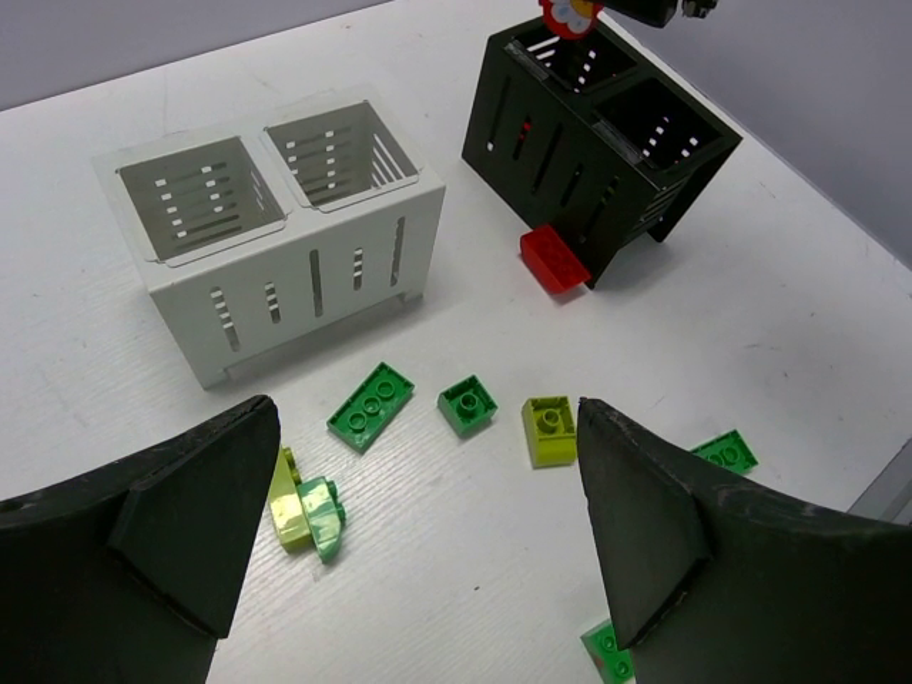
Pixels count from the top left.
> To make the centring error on the black box seen at x=600, y=150 worse, should the camera be rotated right or left? Format: JSON
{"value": "left"}
> Is the black box seen at x=600, y=150 closer to the image's right edge than to its left edge? Format: JSON
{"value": "yes"}
